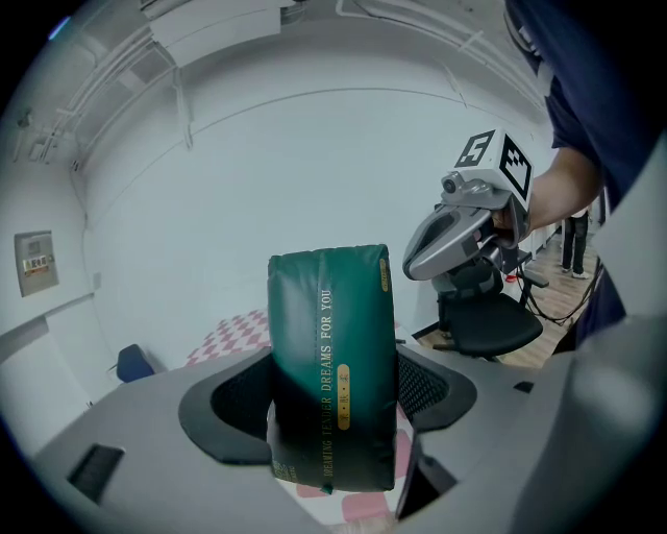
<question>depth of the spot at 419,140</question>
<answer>0.901 metres.</answer>
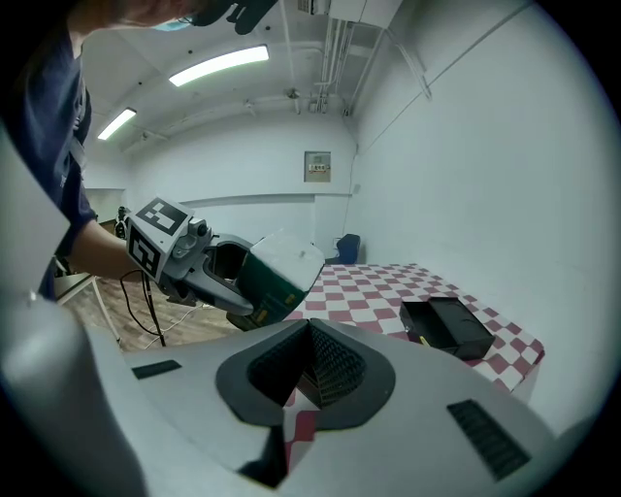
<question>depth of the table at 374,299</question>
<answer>0.611 metres.</answer>
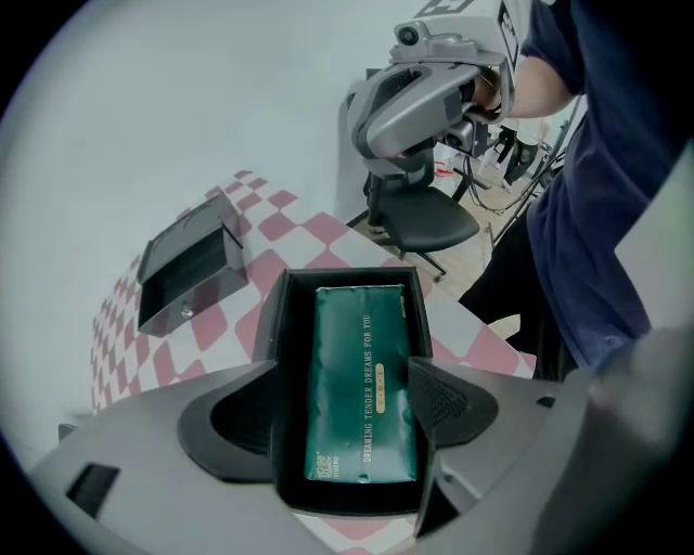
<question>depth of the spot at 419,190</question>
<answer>0.860 metres.</answer>
